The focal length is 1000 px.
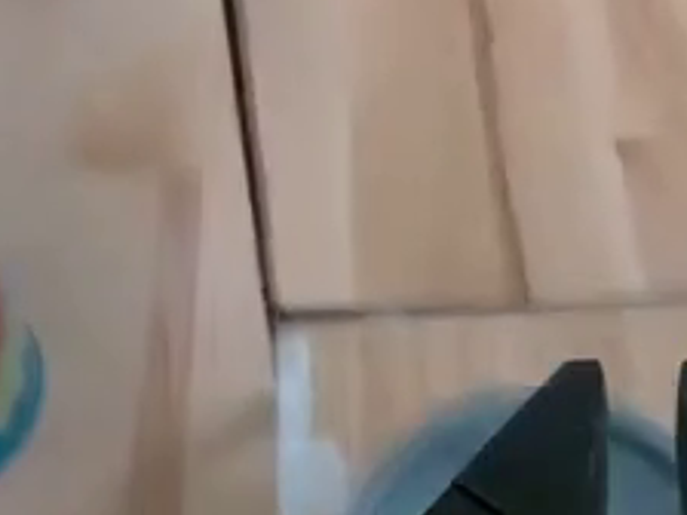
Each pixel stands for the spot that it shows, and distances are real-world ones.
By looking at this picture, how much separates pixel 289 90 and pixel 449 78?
53 millimetres

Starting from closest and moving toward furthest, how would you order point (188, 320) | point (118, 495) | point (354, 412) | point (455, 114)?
1. point (354, 412)
2. point (118, 495)
3. point (188, 320)
4. point (455, 114)

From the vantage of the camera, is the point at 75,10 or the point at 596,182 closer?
the point at 596,182

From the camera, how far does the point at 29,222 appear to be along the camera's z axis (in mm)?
310

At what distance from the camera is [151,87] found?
1.115 feet

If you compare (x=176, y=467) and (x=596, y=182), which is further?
(x=596, y=182)

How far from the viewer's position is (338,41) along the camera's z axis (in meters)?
0.35

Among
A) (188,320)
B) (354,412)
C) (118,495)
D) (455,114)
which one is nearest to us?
(354,412)

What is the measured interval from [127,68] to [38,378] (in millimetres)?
113

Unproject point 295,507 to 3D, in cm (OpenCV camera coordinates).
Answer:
(-0.9, 5.1, 21.3)

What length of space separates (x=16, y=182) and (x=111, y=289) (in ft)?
0.16

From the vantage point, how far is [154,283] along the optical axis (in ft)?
0.98

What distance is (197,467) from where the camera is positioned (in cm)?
26.6

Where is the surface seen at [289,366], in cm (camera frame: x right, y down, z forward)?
(-1.1, 2.4, 23.2)

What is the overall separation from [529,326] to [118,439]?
4.28 inches

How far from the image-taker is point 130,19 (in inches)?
14.06

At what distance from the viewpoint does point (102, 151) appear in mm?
325

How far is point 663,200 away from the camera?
31.3 cm

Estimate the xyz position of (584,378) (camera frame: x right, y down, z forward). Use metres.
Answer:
(0.024, 0.012, 0.099)

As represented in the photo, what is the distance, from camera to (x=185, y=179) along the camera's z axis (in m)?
0.32

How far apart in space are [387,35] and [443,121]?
0.04 m

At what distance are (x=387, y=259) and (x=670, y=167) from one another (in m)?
0.10

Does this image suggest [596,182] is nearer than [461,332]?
No
